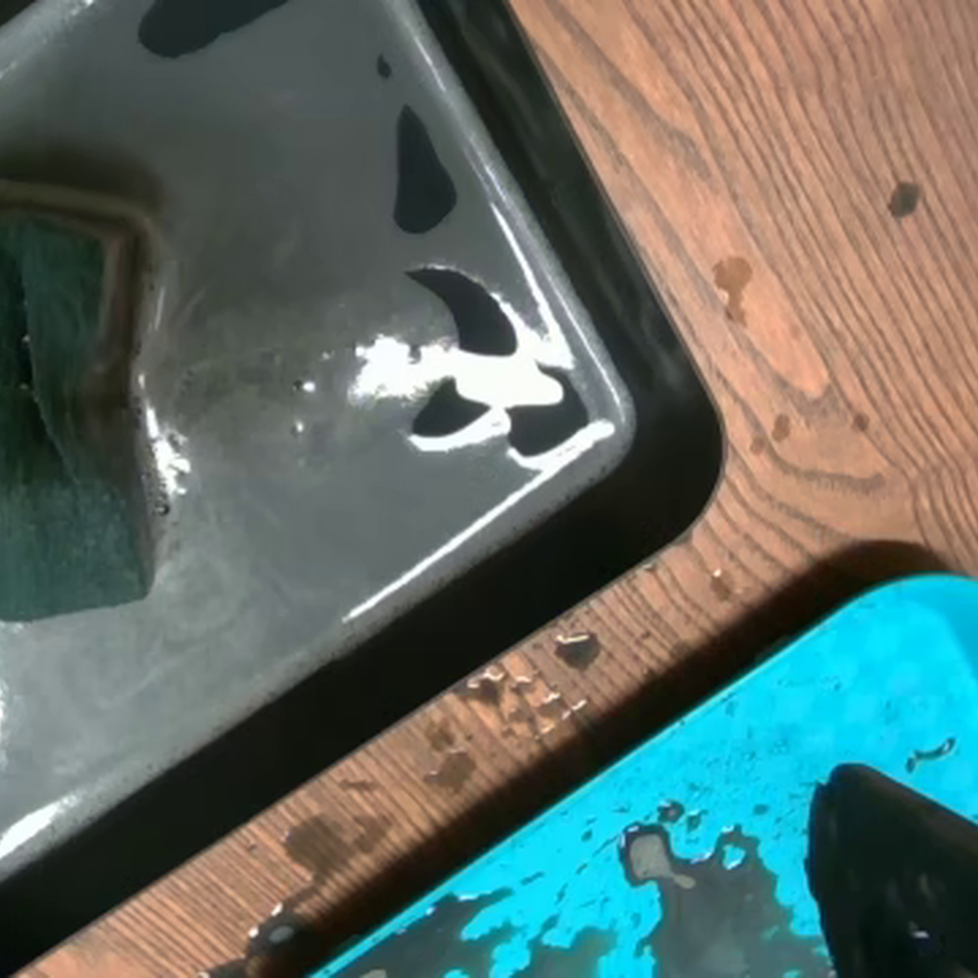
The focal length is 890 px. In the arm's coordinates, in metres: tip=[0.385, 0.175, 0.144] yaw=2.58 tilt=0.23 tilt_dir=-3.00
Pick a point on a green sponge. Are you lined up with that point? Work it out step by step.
Green sponge: pixel (31, 408)
Where the gripper would land: (283, 453)
Error right in the image ≈ -0.056 m
Error up in the image ≈ 0.019 m
Image right, in the arm's axes = (cos(yaw), sin(yaw)) = (cos(2.58), sin(2.58)) = (-0.846, 0.533)
Image up, in the arm's axes = (-sin(yaw), cos(yaw)) = (-0.533, -0.846)
Move = error right · image right + error up · image up = -0.056 · (-0.846, 0.533) + 0.019 · (-0.533, -0.846) = (0.037, -0.046) m
New position = tip + move = (0.385, 0.175) + (0.037, -0.046) = (0.422, 0.129) m
Length of the move = √(0.037² + (-0.046)²) = 0.059 m
Lined up (within 0.02 m)? 0.059 ≥ 0.02, so no
